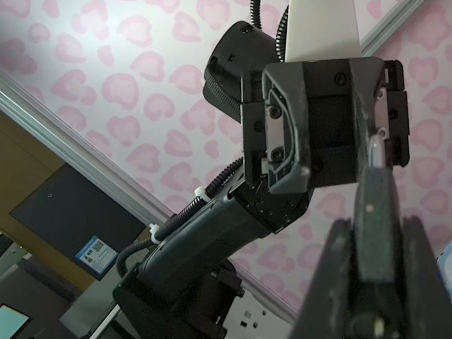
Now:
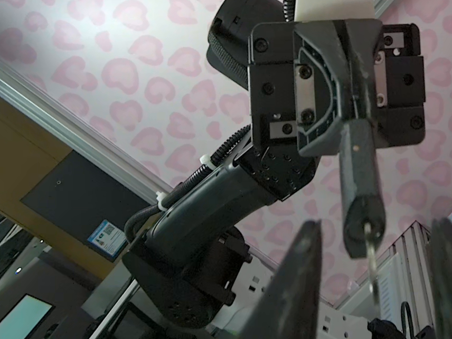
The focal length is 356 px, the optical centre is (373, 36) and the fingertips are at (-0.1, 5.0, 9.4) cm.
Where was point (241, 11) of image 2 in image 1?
[236, 49]
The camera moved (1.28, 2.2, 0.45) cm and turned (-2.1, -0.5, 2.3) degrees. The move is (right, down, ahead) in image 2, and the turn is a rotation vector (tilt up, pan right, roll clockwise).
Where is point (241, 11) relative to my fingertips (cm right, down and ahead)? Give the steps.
In image 1: (236, 49)
Lens distortion: small, but non-square pixels can throw off triangulation
Estimated depth ≈ 27.2 cm
Right of the camera = (x - centre x) * depth / focal length = (241 - 373) * 27.2 / 356 = -10.1 cm
Down from the camera = (y - centre y) * depth / focal length = (11 - 36) * 27.2 / 356 = -1.9 cm
Offset = (right, down, depth) - fingertips = (-10.1, -1.9, 27.2) - (-0.1, 5.0, 9.4) = (-10.0, -6.9, 17.8) cm
If I closed now, would that point be between the fingertips? no
